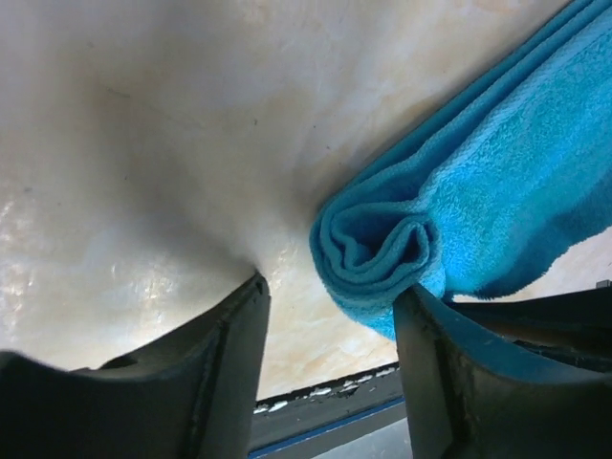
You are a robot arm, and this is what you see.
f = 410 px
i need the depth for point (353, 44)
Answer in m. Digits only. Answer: 0.101
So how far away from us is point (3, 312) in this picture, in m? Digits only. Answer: 0.111
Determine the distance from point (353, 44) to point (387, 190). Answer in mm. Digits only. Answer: 46
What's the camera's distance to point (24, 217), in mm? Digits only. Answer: 95
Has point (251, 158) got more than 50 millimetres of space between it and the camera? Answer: yes
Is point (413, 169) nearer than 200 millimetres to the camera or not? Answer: yes
